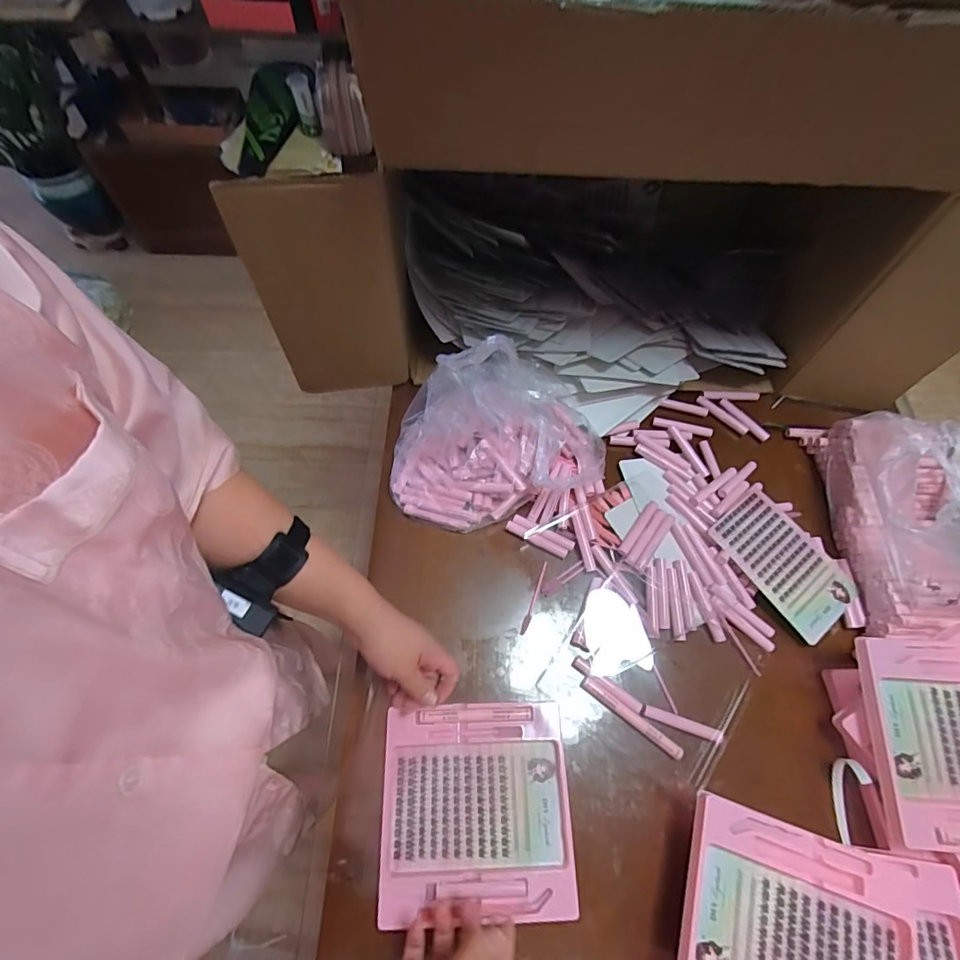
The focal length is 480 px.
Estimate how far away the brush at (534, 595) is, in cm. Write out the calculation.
Edge pixels: (546, 561), (521, 635)
Actual size across the line of sight ≈ 9.8 cm
Size in pixels = √((546 - 521)² + (635 - 561)²) = 78 px
Distance = focal length · actual size / size in pixels = 480 · 9.8 / 78 = 60.3 cm
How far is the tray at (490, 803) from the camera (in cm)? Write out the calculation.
Edge pixels: (518, 702), (518, 924)
Actual size across the line of sight ≈ 23.3 cm
Size in pixels = 924 - 702 = 222 px
Distance = focal length · actual size / size in pixels = 480 · 23.3 / 222 = 50.4 cm
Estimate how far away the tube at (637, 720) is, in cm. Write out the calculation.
Edge pixels: (584, 677), (681, 759)
Actual size across the line of sight ≈ 14.4 cm
Size in pixels = √((681 - 584)² + (759 - 677)²) = 127 px
Distance = focal length · actual size / size in pixels = 480 · 14.4 / 127 = 54.4 cm
